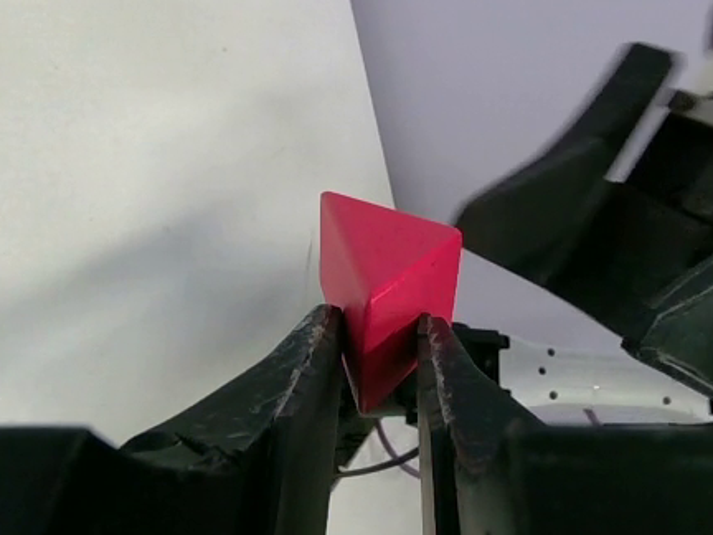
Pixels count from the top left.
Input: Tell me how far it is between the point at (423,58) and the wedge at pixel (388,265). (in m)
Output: 0.671 meters
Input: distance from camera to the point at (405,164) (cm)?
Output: 81.0 centimeters
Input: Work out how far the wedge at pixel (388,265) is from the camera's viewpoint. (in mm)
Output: 138 millimeters
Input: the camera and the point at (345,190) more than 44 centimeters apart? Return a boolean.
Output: true
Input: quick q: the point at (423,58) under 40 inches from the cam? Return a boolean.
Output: true
